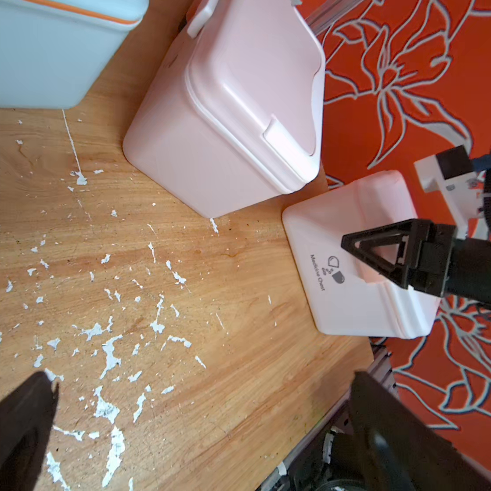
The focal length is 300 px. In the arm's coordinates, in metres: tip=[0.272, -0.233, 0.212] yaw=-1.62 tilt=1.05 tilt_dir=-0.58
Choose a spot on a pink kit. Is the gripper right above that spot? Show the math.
Pink kit: at (214, 115)
Where the gripper would land: (39, 361)
Offset right in the image ≈ 0.062 m
Offset up in the image ≈ 0.170 m
Image right, in the arm's axes = (cos(yaw), sin(yaw)) = (cos(-1.62), sin(-1.62)) = (-0.049, -0.999)
Image up, in the arm's axes = (-sin(yaw), cos(yaw)) = (0.999, -0.049)
Move = offset right × image right + offset up × image up = 0.062 × (-0.049, -0.999) + 0.170 × (0.999, -0.049) = (0.167, -0.070) m
Goal = tip + move = (0.272, -0.233) + (0.167, -0.070) = (0.439, -0.303) m
Length of the move = √(0.167² + (-0.070)²) = 0.181 m
Lined up (within 0.02 m)? 0.181 ≥ 0.02, so no
